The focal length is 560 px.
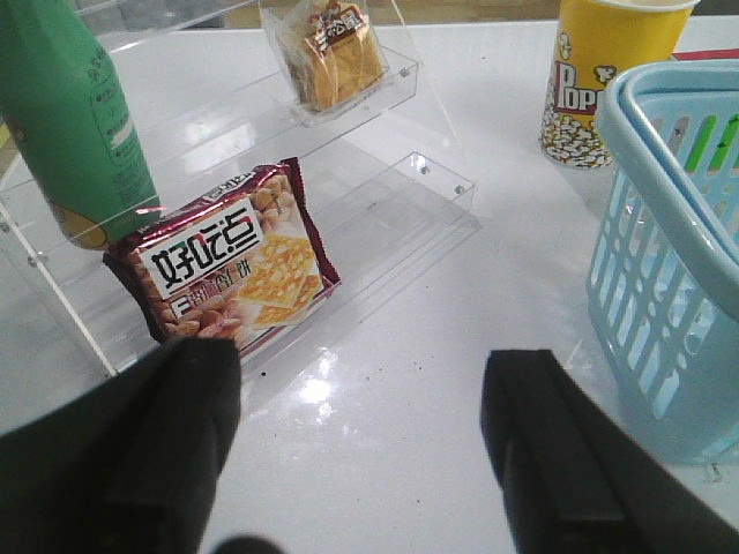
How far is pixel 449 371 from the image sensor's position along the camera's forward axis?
1.413ft

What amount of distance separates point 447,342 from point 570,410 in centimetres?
36.3

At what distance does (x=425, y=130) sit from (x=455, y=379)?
0.334 metres

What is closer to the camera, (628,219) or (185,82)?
(628,219)

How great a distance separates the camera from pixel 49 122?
312mm

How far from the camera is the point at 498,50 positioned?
0.797 m

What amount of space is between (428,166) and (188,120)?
29.6cm

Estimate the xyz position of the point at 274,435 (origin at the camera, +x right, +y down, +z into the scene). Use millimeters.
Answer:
(-67, 128, 394)

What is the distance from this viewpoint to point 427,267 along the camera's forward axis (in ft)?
1.665

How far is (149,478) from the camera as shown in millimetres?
74

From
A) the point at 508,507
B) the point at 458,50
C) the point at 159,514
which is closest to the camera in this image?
the point at 159,514

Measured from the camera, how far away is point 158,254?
1.156 feet

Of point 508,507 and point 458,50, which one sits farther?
point 458,50

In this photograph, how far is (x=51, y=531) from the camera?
0.064 m

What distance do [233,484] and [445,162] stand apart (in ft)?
1.286

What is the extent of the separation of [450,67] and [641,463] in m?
0.743

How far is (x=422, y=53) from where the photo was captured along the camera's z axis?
79.3cm

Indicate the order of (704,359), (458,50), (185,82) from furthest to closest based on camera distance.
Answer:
1. (458,50)
2. (185,82)
3. (704,359)

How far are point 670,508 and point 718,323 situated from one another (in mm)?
256

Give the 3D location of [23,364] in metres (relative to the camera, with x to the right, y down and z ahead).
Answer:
(-0.267, 0.087, 0.439)

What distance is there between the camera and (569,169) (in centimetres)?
60.7

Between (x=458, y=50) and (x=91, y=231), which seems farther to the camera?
(x=458, y=50)

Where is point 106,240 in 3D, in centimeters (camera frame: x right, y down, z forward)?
(-17.1, -0.7, 36.9)
